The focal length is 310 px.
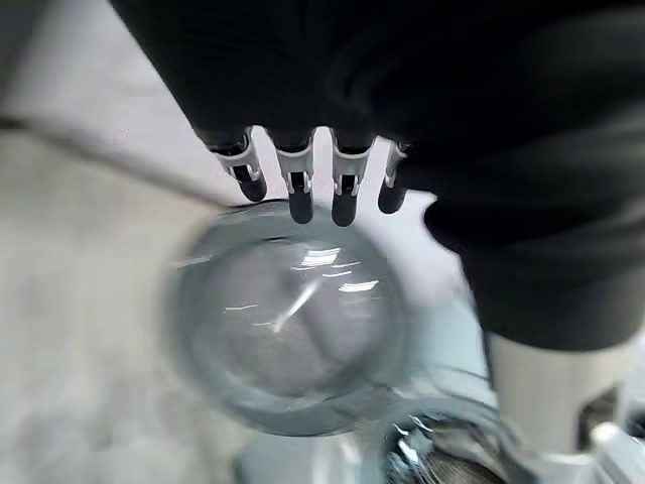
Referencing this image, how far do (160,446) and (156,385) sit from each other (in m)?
0.12

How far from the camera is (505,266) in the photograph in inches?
2.40

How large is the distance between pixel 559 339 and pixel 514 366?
0.02 m

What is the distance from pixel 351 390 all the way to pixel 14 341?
23.41 inches

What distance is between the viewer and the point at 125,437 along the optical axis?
1.896ft

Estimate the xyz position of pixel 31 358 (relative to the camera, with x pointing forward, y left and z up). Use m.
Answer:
(0.554, 0.524, -0.172)

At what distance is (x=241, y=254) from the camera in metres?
0.51

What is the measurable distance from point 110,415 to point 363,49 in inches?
29.31

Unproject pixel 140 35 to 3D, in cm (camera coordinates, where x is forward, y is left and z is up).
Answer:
(5.4, 3.2, 3.8)

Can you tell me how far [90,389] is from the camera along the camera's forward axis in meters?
0.59

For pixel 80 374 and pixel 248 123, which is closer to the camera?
pixel 248 123

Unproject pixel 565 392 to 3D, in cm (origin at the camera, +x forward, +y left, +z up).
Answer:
(7.5, -5.6, -3.1)

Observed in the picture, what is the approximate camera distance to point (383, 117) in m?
0.05

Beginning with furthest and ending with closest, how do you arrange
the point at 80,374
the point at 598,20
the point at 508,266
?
the point at 80,374, the point at 508,266, the point at 598,20

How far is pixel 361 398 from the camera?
0.53m

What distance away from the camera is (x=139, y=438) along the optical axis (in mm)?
591

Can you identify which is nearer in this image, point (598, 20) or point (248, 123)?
point (598, 20)

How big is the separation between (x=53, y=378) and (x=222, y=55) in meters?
0.73

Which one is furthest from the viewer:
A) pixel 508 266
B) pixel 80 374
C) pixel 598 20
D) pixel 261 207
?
pixel 80 374

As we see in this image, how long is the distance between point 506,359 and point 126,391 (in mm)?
741

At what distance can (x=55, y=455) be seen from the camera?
498mm

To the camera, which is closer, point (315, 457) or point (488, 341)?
point (488, 341)

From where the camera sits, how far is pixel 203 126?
7.1cm
